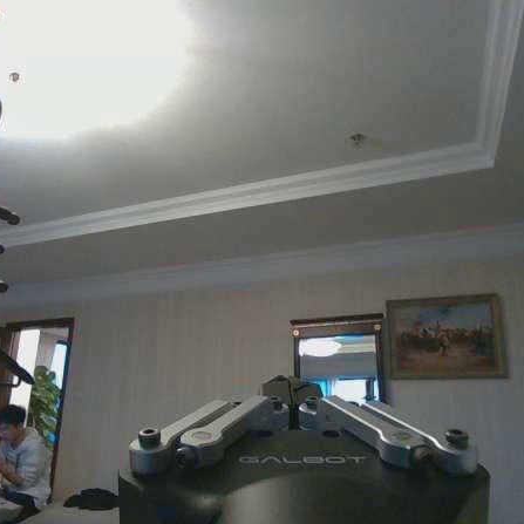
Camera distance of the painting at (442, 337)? 3.428 metres
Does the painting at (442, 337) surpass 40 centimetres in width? yep
